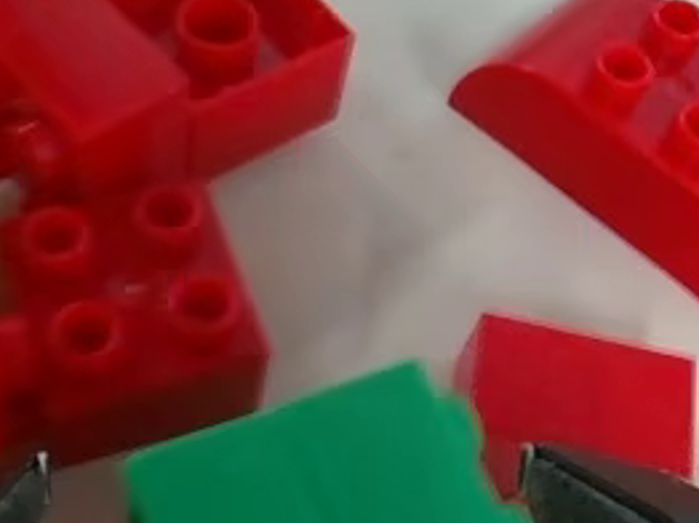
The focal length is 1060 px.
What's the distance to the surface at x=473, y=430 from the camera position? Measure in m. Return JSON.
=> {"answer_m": 0.127}
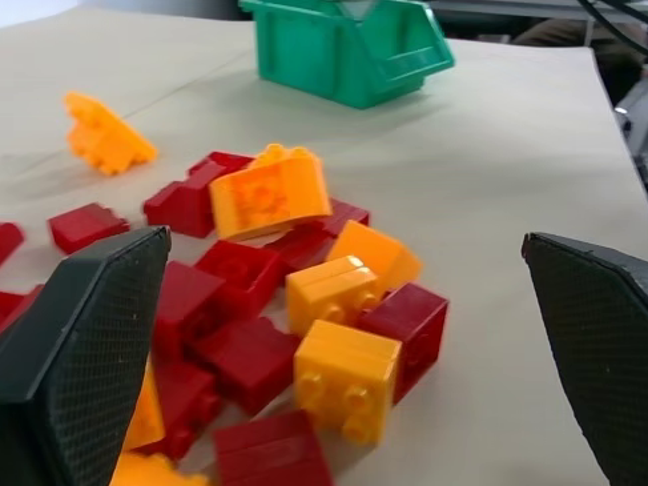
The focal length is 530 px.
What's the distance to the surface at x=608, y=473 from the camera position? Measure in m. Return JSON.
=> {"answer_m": 0.078}
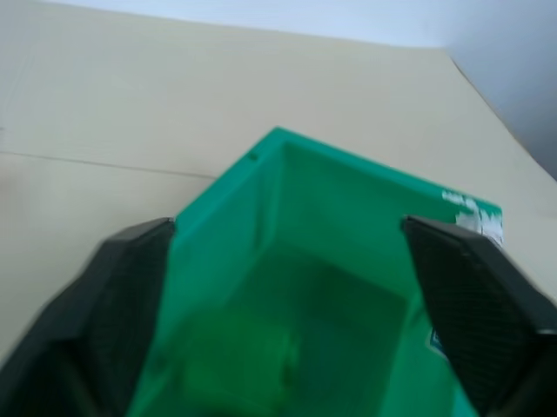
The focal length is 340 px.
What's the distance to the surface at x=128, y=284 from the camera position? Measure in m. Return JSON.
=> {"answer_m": 0.069}
